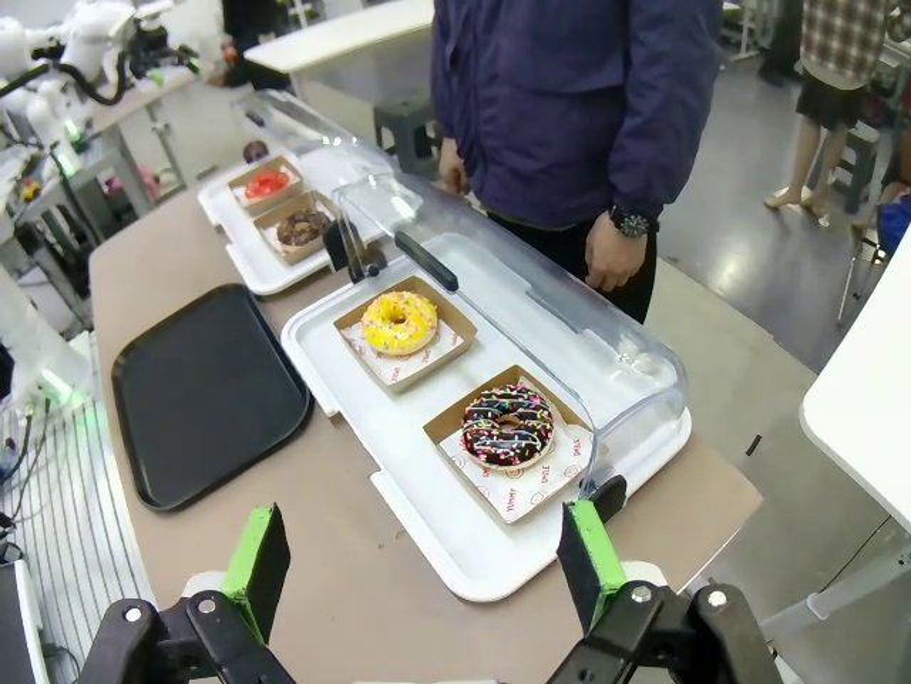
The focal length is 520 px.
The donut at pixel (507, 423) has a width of 9 cm.
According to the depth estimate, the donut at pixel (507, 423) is 52 cm from the camera.
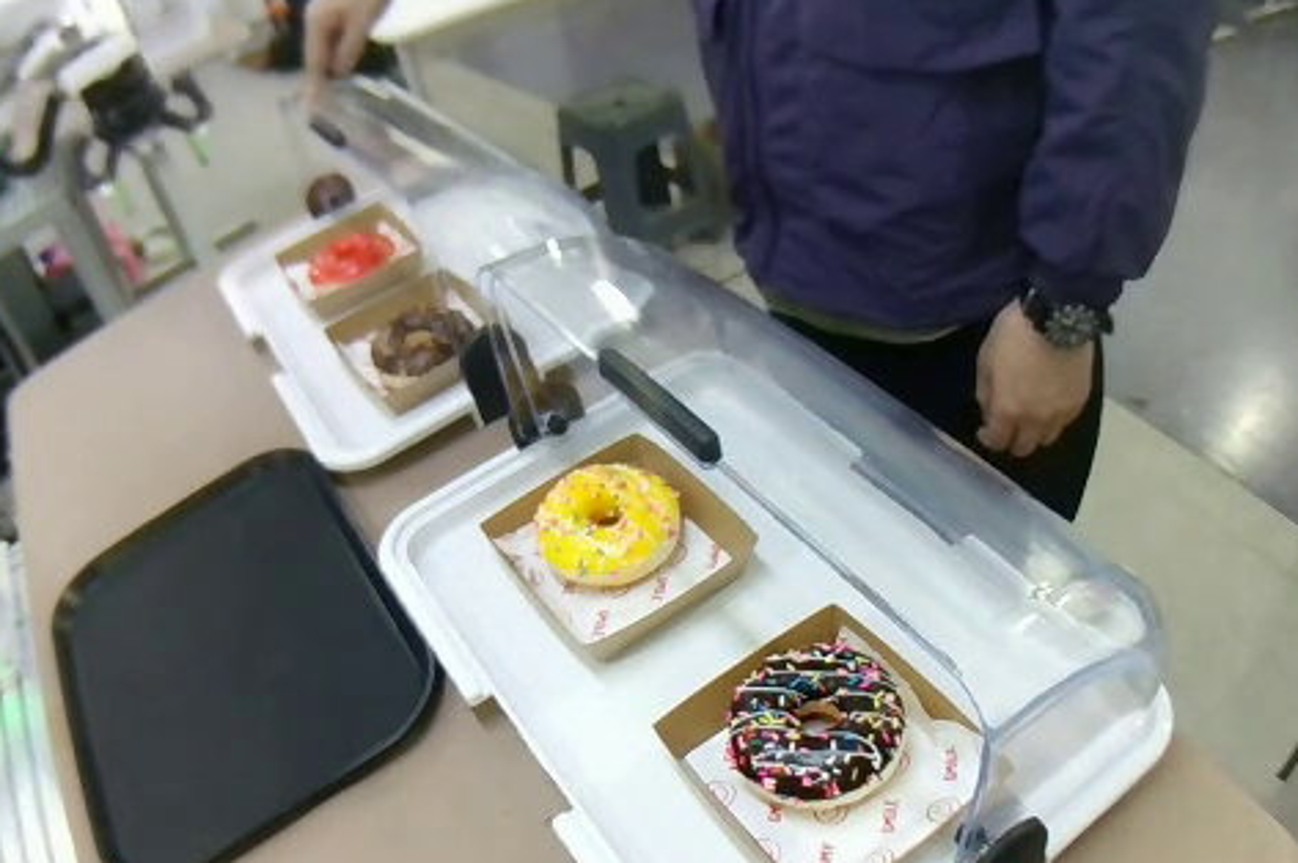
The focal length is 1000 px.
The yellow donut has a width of 9 cm.
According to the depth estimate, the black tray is 64 cm from the camera.
